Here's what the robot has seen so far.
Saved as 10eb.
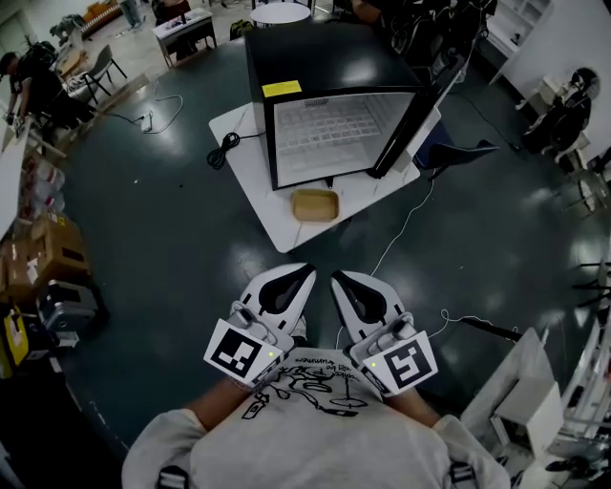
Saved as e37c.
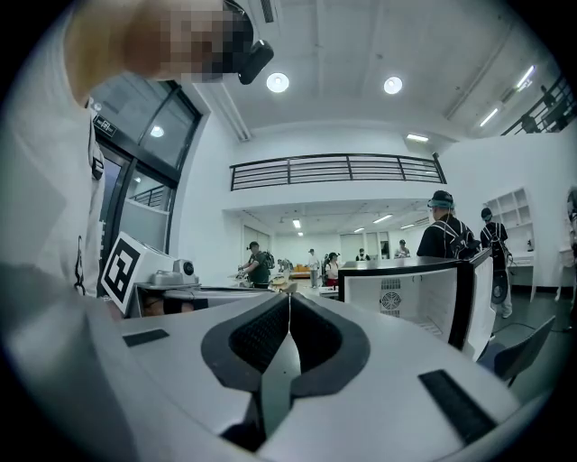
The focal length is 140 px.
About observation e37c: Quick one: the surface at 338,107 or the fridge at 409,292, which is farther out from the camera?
That's the surface at 338,107.

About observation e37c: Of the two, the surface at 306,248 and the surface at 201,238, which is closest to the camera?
The surface at 201,238 is closer to the camera.

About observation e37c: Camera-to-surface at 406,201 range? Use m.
About 2.82 metres from the camera.

